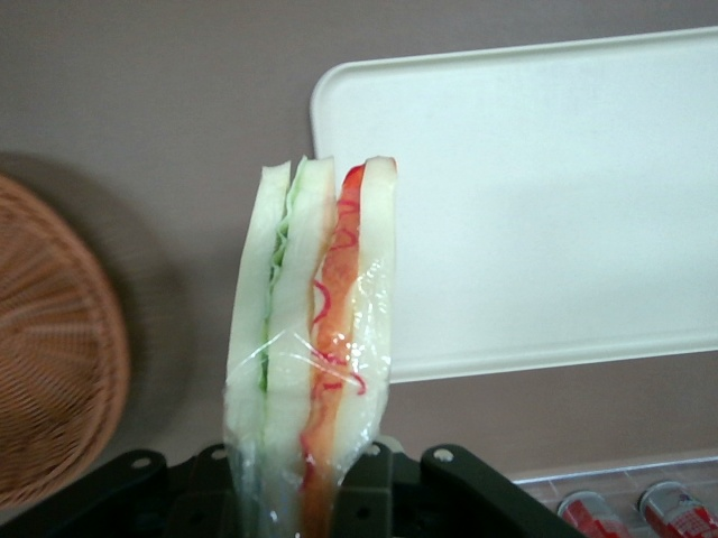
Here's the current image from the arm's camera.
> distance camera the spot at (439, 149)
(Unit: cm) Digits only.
35.2
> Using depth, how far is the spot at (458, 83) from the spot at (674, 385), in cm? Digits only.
34.2
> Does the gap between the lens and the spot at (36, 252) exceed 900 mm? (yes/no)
No
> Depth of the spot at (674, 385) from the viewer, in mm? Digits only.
407
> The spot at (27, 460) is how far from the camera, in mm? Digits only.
378
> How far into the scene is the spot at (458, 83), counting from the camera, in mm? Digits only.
341
